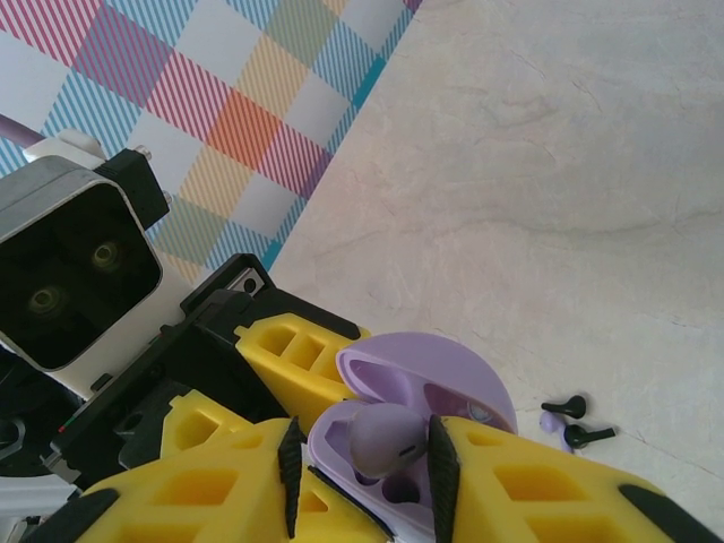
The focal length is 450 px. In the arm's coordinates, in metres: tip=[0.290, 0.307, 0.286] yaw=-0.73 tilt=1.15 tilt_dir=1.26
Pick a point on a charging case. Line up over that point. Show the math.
Charging case: pixel (423, 372)
Spot straight below the gripper: (363, 440)
Offset right in the image: about 0.011 m
Offset up in the image: about 0.014 m
Image right, in the arm's axes = (cos(yaw), sin(yaw)) = (cos(-0.73), sin(-0.73)) = (0.745, -0.667)
Image up, in the arm's axes = (-sin(yaw), cos(yaw)) = (0.667, 0.745)
Move = offset right * image right + offset up * image up = 0.011 * (0.745, -0.667) + 0.014 * (0.667, 0.745) = (0.018, 0.003) m
Target = tip + move = (0.290, 0.307) + (0.018, 0.003) = (0.308, 0.310) m
Length of the move = sqrt(0.018^2 + 0.003^2) = 0.018 m
Lined up before moving (within 0.02 m)? 0.018 < 0.02, so yes
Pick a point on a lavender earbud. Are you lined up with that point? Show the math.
Lavender earbud: pixel (388, 434)
Spot straight below the gripper: (363, 440)
Offset right in the image: about 0.006 m
Offset up in the image: about 0.000 m
Image right, in the arm's axes = (cos(yaw), sin(yaw)) = (cos(-0.73), sin(-0.73)) = (0.745, -0.667)
Image up, in the arm's axes = (-sin(yaw), cos(yaw)) = (0.667, 0.745)
Move = offset right * image right + offset up * image up = 0.006 * (0.745, -0.667) + 0.000 * (0.667, 0.745) = (0.004, -0.004) m
Target = tip + move = (0.290, 0.307) + (0.004, -0.004) = (0.294, 0.303) m
Length of the move = sqrt(0.004^2 + (-0.004)^2) = 0.006 m
Lined up (within 0.02 m)? 0.006 < 0.02, so yes
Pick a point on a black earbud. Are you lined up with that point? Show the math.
Black earbud: pixel (577, 436)
Spot straight below the gripper: (363, 440)
Offset right in the image: about -0.043 m, ignoring height (the point only appears right of the landing spot because of the viewpoint)
Offset up in the image: about 0.039 m
Image right, in the arm's axes = (cos(yaw), sin(yaw)) = (cos(-0.73), sin(-0.73)) = (0.745, -0.667)
Image up, in the arm's axes = (-sin(yaw), cos(yaw)) = (0.667, 0.745)
Move = offset right * image right + offset up * image up = -0.043 * (0.745, -0.667) + 0.039 * (0.667, 0.745) = (-0.006, 0.058) m
Target = tip + move = (0.290, 0.307) + (-0.006, 0.058) = (0.284, 0.365) m
Length of the move = sqrt((-0.006)^2 + 0.058^2) = 0.058 m
Lined up (within 0.02 m)? 0.058 >= 0.02, so no
